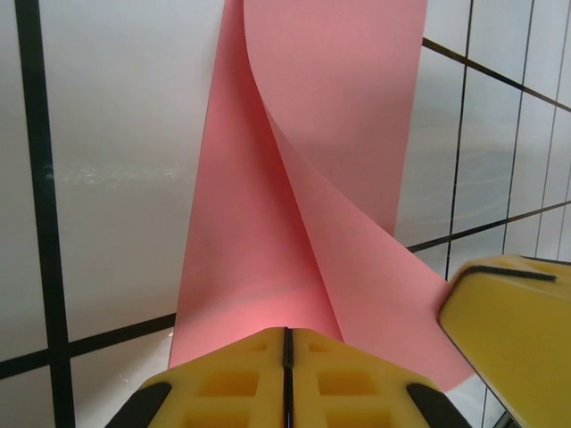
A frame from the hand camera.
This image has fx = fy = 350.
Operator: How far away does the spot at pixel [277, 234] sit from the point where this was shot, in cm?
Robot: About 11.8 cm.
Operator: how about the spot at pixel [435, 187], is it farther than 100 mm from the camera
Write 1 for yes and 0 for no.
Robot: 1
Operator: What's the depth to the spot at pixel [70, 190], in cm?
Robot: About 7.7 cm.
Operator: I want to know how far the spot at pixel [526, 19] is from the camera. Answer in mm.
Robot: About 245 mm.
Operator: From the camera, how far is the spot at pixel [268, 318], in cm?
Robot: About 12.1 cm.
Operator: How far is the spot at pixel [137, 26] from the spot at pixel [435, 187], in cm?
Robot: About 16.1 cm.
